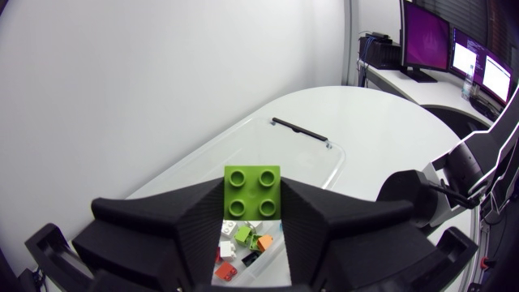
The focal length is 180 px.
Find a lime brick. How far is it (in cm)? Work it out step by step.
Pixel: (253, 192)
Opposite edges: (251, 165), (251, 220)
Size in pixels = 220 - 165 = 55 px
Physical size ~ 3.0 cm
Distance from the camera = focal length * physical size / size in pixels = 180 * 3.0 / 55 = 9.8 cm
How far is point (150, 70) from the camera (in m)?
0.396
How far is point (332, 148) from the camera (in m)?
0.259
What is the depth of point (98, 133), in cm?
33.7
